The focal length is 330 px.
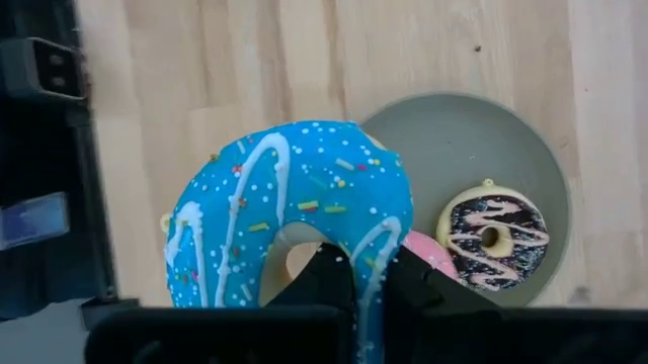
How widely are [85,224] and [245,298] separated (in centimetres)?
29.9

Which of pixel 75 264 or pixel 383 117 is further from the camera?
pixel 75 264

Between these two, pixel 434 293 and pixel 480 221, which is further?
pixel 480 221

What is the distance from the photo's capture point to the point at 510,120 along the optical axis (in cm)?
26.8

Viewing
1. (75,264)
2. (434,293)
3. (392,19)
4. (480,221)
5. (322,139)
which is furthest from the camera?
(75,264)

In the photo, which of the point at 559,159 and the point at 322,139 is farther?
the point at 559,159

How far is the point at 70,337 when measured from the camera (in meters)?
0.352

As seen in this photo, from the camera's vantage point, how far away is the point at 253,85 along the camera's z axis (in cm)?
28.7

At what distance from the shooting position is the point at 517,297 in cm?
27.2

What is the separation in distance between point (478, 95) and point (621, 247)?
0.173 metres

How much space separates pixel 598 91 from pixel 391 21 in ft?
0.588

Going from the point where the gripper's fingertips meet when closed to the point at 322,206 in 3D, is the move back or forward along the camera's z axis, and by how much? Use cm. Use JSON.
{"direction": "back", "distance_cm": 2.3}

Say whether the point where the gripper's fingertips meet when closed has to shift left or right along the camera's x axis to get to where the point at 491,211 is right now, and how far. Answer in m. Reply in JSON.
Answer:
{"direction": "right", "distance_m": 0.117}

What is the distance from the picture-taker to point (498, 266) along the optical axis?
0.256 m

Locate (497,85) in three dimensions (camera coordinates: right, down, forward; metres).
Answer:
(0.143, -0.082, 0.270)

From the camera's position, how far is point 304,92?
283 millimetres

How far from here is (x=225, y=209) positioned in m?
0.092

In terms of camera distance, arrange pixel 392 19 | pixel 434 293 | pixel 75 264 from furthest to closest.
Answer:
1. pixel 75 264
2. pixel 392 19
3. pixel 434 293

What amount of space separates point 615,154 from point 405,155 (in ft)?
0.561

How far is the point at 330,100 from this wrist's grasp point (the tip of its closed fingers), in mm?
195

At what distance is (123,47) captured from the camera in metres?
0.295

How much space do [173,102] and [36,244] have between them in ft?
0.642

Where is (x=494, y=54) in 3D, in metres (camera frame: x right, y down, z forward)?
(0.140, -0.108, 0.270)

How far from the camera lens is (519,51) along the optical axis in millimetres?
268

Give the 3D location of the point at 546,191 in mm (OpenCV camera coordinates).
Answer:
(183, 6, 269)

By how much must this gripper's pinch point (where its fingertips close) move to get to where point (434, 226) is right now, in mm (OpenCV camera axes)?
(82, 18, 166)

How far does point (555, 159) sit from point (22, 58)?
1.401 ft
